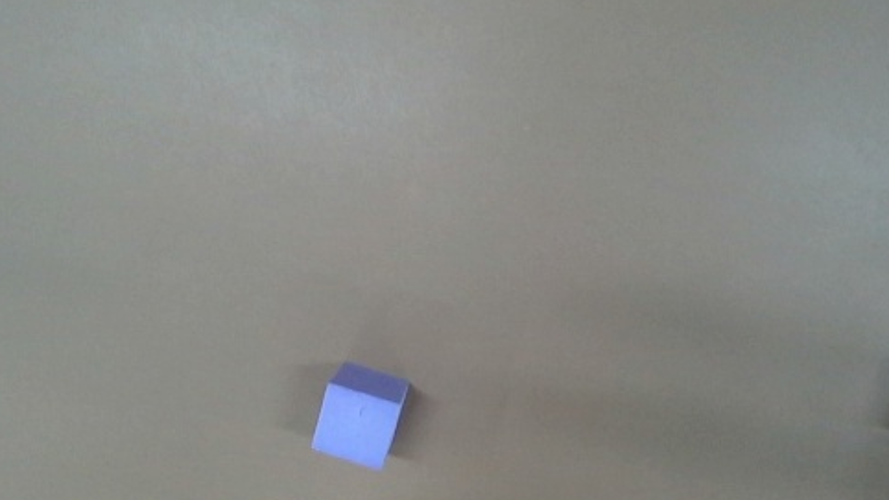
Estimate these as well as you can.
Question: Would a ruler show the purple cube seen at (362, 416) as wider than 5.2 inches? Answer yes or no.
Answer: no

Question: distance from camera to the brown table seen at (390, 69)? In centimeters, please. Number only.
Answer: 57.9

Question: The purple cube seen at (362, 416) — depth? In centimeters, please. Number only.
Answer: 57.2

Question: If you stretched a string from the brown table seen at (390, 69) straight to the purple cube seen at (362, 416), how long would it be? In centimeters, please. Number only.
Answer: 28.1

